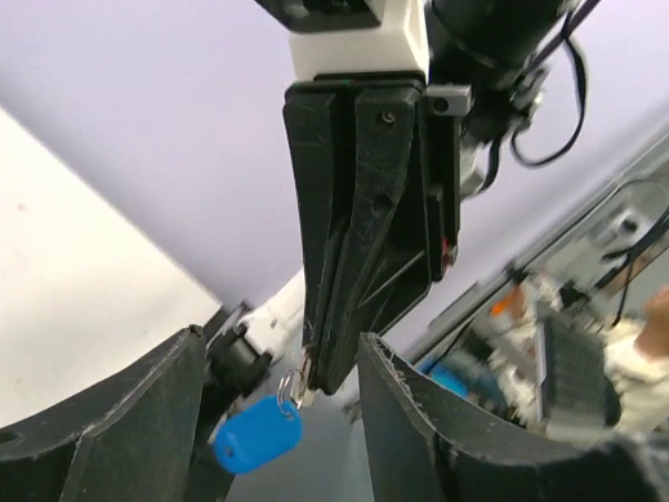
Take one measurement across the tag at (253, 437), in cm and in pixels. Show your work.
Real size ≈ 3.5 cm
Edges: (217, 460), (298, 411)
Size in the image = sqrt((298 - 217)^2 + (460 - 411)^2) = 95 px
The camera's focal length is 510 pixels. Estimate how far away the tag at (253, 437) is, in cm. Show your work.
Distance from the camera = focal length * real size / size in the image = 510 * 3.5 / 95 = 18.8 cm
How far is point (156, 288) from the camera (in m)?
0.829
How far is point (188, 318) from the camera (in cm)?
83.4
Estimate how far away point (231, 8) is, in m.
0.812
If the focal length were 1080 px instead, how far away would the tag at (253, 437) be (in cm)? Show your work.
Distance from the camera = focal length * real size / size in the image = 1080 * 3.5 / 95 = 39.8 cm
